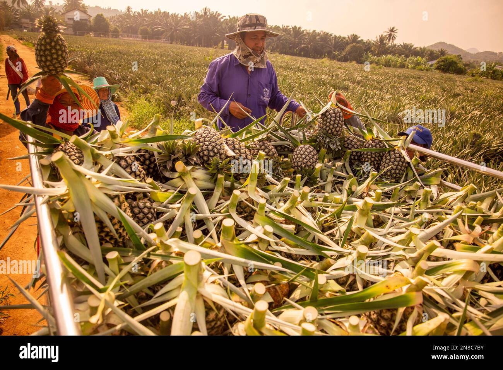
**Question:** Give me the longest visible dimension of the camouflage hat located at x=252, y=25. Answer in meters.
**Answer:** Approx. 0.37 meters.

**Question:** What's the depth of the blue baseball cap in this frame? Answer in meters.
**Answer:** Approx. 2.06 meters.

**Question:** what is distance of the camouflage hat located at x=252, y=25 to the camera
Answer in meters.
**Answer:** Approx. 2.16 meters.

